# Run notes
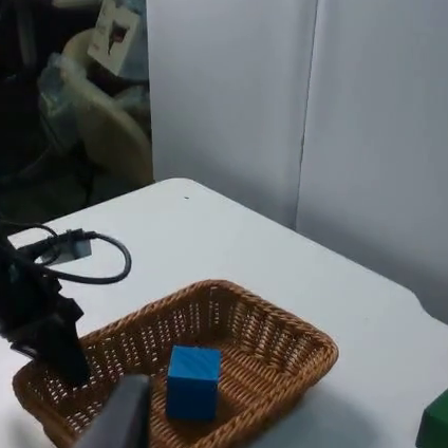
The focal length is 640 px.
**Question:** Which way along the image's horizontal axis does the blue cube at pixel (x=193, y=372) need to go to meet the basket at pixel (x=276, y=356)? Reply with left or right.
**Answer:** right

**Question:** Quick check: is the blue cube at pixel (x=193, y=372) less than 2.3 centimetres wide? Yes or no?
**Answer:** no

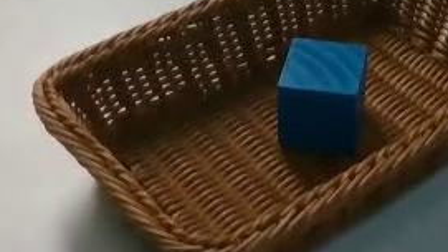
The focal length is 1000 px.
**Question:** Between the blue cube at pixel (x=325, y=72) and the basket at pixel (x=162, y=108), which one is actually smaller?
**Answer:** the blue cube

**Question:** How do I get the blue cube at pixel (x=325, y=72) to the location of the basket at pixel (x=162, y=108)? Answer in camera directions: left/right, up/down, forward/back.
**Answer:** left 10.9 centimetres; down 2.4 centimetres; forward 4.6 centimetres

